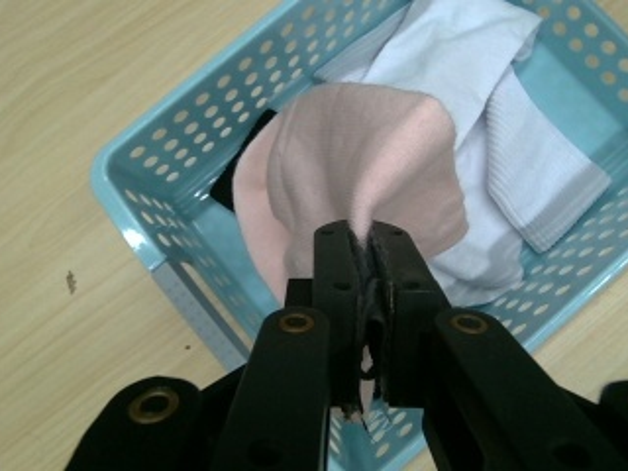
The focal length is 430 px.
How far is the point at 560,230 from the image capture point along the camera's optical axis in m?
0.271

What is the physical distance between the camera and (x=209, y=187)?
296 mm

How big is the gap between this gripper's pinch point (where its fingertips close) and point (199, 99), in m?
0.162

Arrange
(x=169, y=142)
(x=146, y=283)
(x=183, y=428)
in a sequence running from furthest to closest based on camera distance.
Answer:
(x=146, y=283) > (x=169, y=142) > (x=183, y=428)

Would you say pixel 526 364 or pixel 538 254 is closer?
pixel 526 364

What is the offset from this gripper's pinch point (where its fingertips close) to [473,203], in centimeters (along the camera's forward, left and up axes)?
(16.6, -9.4, 2.9)

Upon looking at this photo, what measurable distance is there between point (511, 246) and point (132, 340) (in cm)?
26.3

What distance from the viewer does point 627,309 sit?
0.280 meters

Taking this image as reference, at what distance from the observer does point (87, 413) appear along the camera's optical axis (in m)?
0.289

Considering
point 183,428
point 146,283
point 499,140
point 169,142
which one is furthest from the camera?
point 146,283

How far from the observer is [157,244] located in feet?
0.698

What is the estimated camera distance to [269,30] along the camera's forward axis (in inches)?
8.90

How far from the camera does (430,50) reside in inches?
10.75

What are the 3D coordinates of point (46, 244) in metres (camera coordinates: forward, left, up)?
(0.302, 0.189, -0.006)

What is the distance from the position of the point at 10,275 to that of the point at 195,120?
18.2cm

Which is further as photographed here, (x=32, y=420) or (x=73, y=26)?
(x=73, y=26)

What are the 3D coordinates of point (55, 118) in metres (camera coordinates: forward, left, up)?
(0.312, 0.188, 0.085)

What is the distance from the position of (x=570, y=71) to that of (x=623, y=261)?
0.525 ft

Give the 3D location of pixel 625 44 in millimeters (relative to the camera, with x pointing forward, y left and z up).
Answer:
(250, -187, 115)

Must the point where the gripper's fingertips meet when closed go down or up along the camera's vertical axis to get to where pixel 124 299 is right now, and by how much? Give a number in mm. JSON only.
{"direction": "down", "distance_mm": 36}

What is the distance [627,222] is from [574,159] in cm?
7.2

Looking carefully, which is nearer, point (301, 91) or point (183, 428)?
point (183, 428)

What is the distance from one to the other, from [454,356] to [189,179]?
258 mm

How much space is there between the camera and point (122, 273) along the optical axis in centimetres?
29.7

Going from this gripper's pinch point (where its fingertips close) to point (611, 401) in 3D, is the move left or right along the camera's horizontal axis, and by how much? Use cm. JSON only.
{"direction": "right", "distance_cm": 2.9}

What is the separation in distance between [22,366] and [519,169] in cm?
35.9

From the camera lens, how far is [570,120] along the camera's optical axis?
0.950 ft
